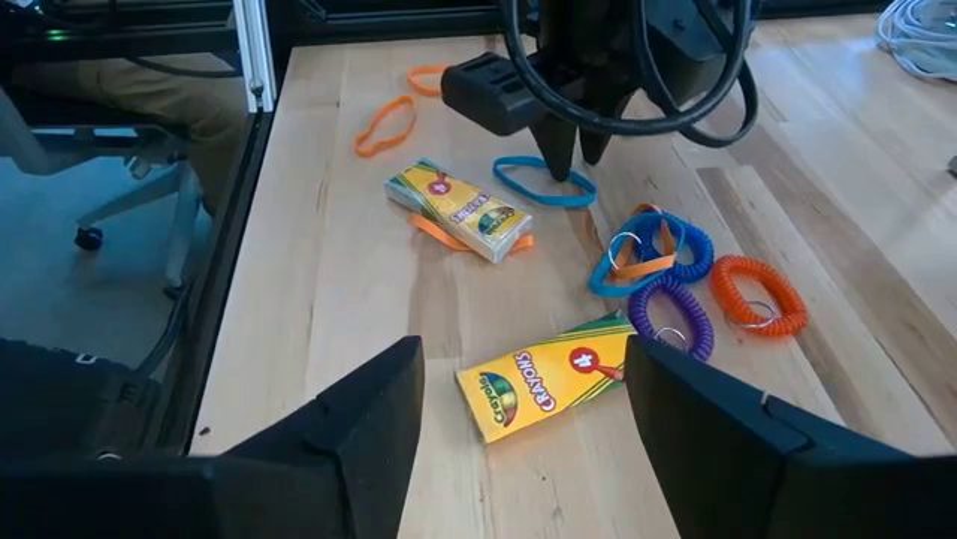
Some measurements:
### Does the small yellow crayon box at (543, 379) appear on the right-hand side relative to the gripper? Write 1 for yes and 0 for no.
1

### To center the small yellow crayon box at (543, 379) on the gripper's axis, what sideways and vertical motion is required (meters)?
It's 0.016 meters right and 0.078 meters down.

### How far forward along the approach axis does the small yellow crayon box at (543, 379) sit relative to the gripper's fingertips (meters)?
0.107 meters.

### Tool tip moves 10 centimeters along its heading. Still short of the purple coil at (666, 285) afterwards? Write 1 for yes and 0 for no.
1

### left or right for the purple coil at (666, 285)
Right, I think.

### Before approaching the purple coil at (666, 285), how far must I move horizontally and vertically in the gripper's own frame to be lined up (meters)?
You'd move 0.092 meters right and 0.052 meters down.

